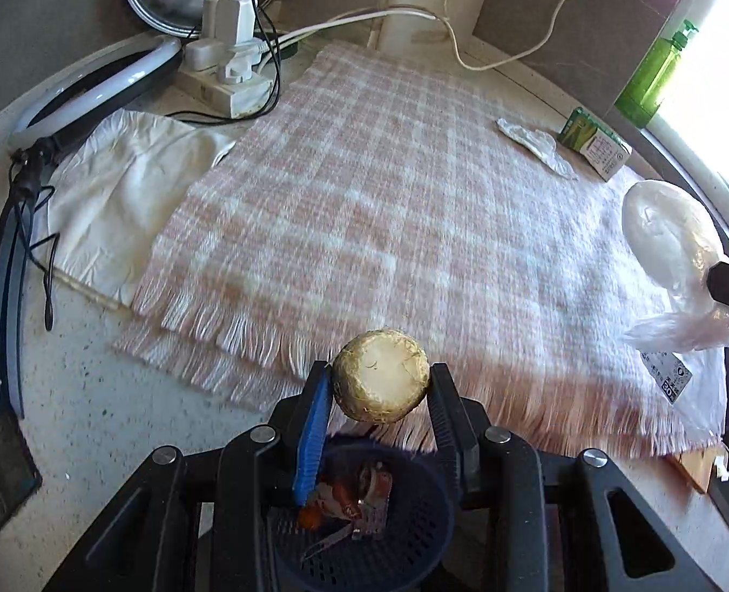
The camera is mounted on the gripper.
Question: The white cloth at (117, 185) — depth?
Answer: 20.9 cm

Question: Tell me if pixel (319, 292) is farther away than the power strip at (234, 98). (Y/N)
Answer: N

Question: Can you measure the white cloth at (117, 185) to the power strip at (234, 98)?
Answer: 13.7 cm

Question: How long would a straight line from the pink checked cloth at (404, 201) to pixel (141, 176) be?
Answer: 22.2 cm

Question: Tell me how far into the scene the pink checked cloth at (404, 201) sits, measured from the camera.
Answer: 25.4 cm

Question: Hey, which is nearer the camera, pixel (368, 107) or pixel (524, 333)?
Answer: pixel (524, 333)

